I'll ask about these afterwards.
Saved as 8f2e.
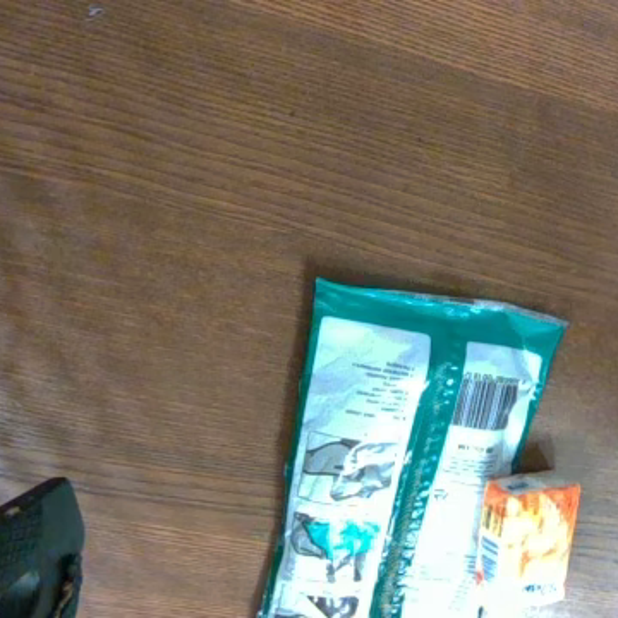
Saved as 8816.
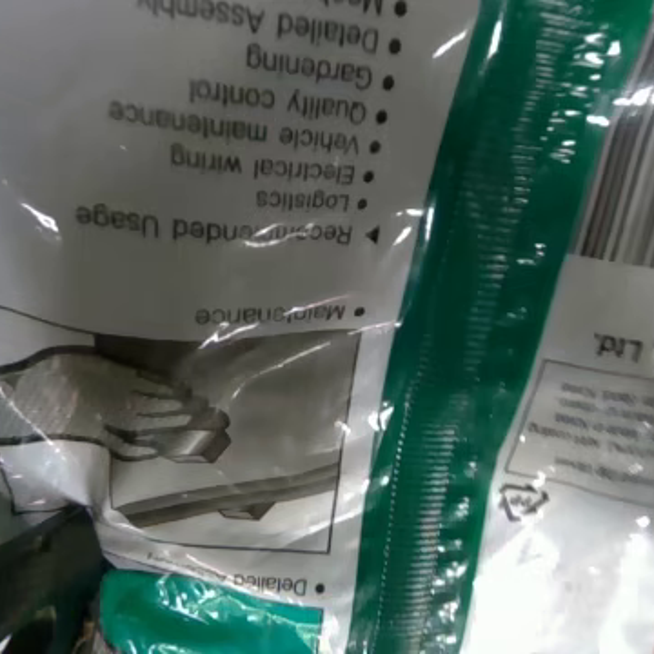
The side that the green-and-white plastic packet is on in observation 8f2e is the right.
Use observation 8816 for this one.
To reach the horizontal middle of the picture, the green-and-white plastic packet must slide right.
